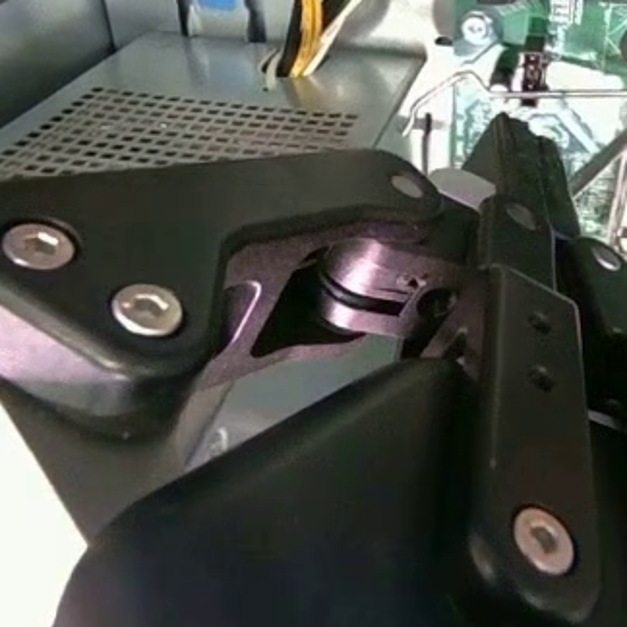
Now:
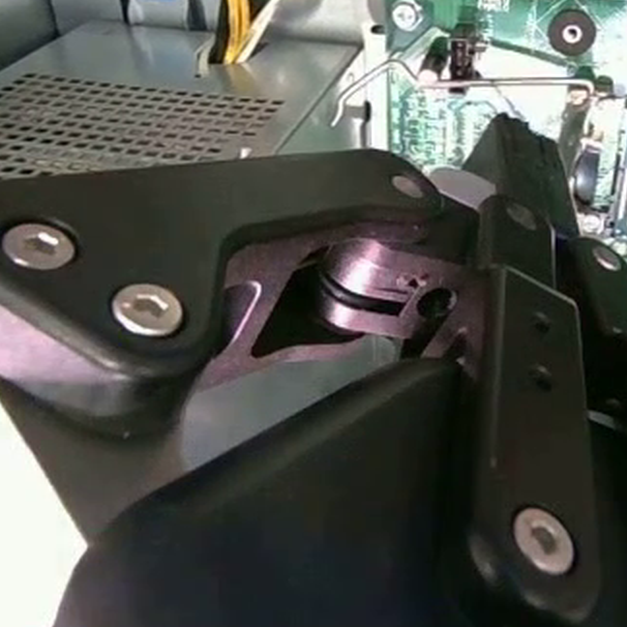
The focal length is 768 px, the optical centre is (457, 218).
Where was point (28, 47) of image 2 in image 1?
[88, 61]
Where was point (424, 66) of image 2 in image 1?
[494, 79]
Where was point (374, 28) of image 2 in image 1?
[438, 39]
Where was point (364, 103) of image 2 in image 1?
[426, 115]
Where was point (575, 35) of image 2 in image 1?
out of view
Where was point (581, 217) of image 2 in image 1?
out of view
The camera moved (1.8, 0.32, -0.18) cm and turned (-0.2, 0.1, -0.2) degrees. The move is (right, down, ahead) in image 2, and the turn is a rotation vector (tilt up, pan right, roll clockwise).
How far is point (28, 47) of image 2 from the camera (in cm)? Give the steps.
Same point in image 1: (88, 61)
Lens distortion: small
Corrected for the turn = (88, 61) rotated by (0.2, -0.1, 0.2) degrees = (87, 57)
Disparity in x = 87 - 28 = 59 px
Pixels from centre = 87 - 457 = -370 px
Depth = (focal length * move right - pixels from centre * move ahead) / disparity = (768 * 1.8 - (-370) * (-0.18)) / 59 = (1382.4 - 66.6) / 59 = 1315.8 / 59 = 22.3 cm
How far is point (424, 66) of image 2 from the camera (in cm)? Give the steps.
Same point in image 1: (494, 79)
Lens distortion: small
Corrected for the turn = (494, 79) rotated by (0.2, -0.1, 0.2) degrees = (493, 76)
Disparity in x = 493 - 424 = 69 px
Pixels from centre = 493 - 457 = 36 px
Depth = (focal length * move right - pixels from centre * move ahead) / disparity = (768 * 1.8 - 36 * (-0.18)) / 69 = (1382.4 - (-6.48)) / 69 = 1388.88 / 69 = 20.1 cm
